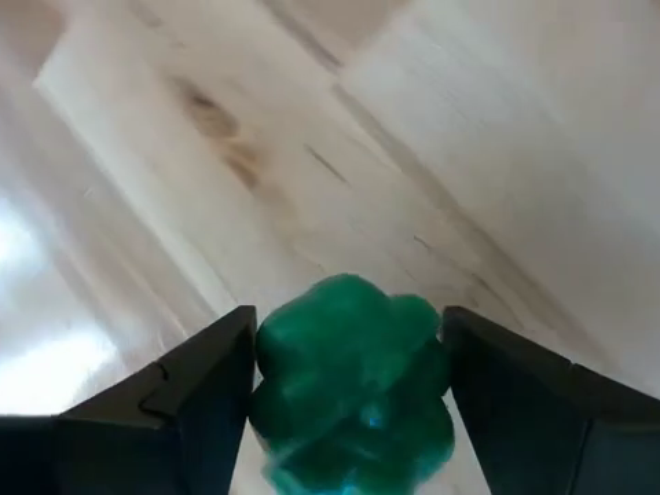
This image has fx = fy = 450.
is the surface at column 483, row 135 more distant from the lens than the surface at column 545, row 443 Yes
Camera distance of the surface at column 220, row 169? It's about 0.14 m away.
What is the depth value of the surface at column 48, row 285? Close to 0.18 m.
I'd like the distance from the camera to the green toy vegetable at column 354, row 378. Maybe 0.09 m.
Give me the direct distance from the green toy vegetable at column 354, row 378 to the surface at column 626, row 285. Around 0.08 m.
